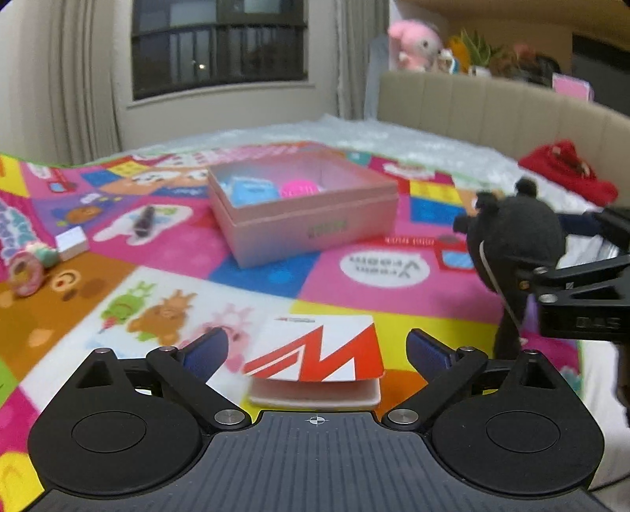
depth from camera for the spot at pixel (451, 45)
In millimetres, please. 1321 millimetres
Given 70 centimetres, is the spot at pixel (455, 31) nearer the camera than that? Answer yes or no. No
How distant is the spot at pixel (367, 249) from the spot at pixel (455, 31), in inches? 82.6 inches
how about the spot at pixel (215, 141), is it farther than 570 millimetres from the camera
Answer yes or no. Yes
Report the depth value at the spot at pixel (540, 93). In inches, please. 28.5 inches
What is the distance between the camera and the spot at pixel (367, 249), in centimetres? 32.1 centimetres
